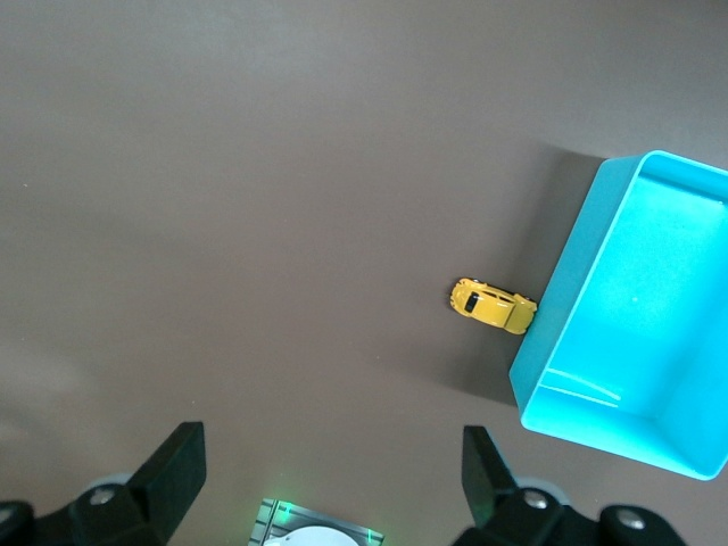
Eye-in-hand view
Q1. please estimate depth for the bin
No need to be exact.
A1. Around 57 cm.

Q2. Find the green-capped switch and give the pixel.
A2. Not found.

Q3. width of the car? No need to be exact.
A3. Around 5 cm.

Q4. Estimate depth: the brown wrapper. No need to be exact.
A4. No brown wrapper visible.

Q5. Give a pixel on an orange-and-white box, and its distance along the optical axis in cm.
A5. Not in this picture.

